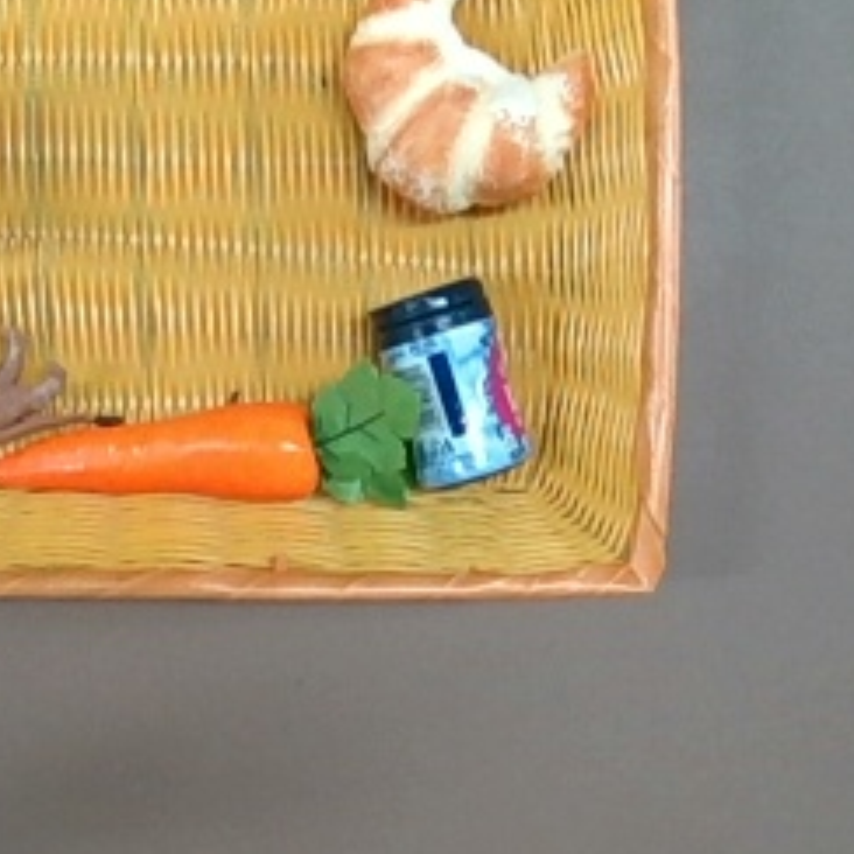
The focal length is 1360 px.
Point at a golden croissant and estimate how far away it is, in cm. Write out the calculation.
Position in the image: (463, 134)
Endpoints: (355, 29), (555, 170)
Apparent size = sqrt((555 - 355)**2 + (170 - 29)**2) = 245 px
Physical size ~ 9.6 cm
Depth = focal length * physical size / apparent size = 1360 * 9.6 / 245 = 53.3 cm
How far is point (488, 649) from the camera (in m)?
0.61
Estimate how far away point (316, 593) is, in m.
0.54
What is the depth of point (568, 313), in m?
0.57
